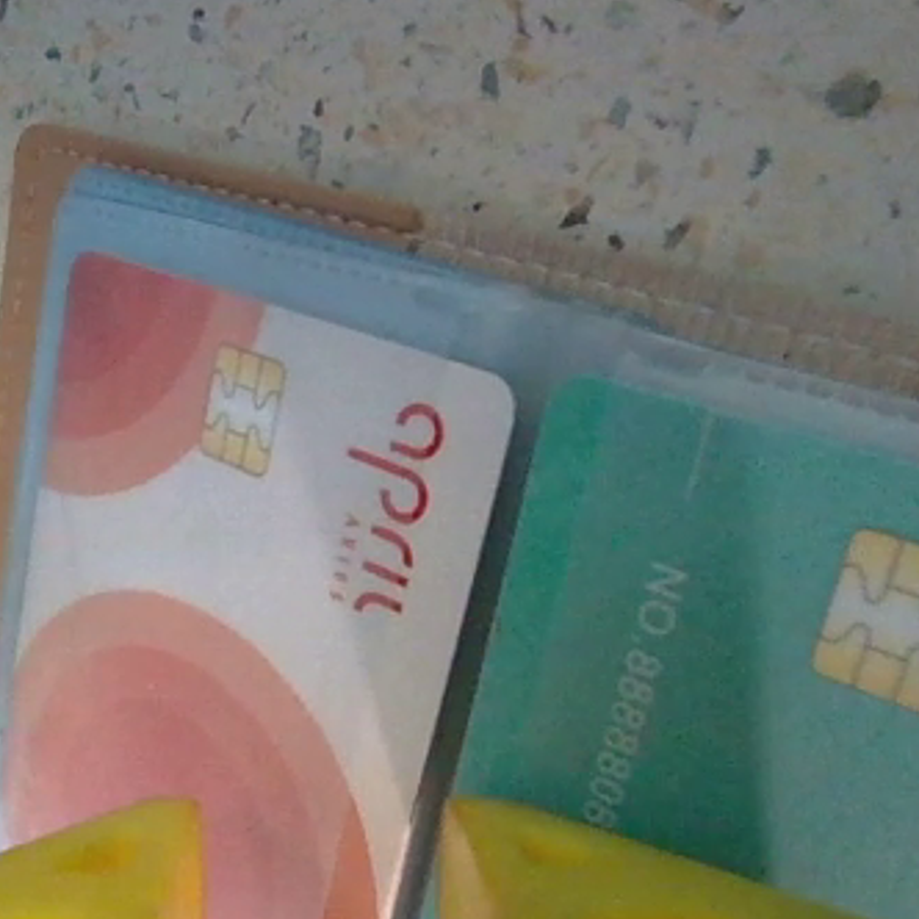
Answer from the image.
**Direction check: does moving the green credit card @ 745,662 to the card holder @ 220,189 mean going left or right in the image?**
Left

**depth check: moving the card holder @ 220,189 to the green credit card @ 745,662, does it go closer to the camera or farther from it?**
Closer

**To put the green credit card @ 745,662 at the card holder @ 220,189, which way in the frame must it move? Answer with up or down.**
Up

